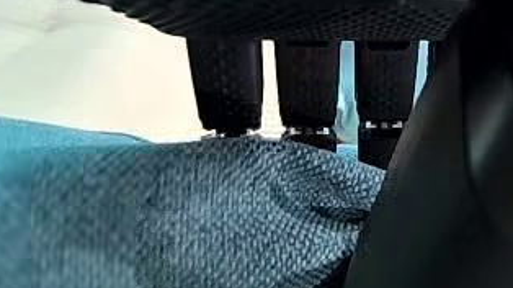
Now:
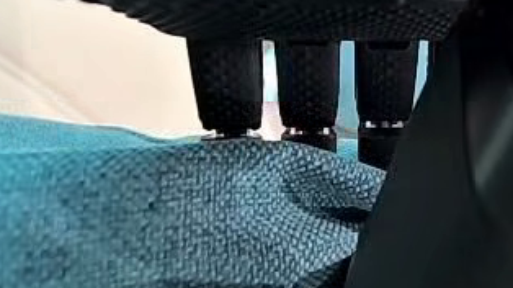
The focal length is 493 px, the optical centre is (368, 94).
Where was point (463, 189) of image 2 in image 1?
on the gripper
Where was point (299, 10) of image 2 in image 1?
on the gripper
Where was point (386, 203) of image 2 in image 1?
on the gripper
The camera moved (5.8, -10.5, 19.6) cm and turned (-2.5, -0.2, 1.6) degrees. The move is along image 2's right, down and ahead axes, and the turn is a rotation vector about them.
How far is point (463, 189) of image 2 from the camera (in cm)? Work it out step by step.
Match in image 1: it moves with the camera, so can't triangulate
Depth by eye ~ 7.3 cm
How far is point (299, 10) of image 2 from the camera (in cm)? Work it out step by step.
Match in image 1: it moves with the camera, so can't triangulate
Depth by eye ~ 8.6 cm
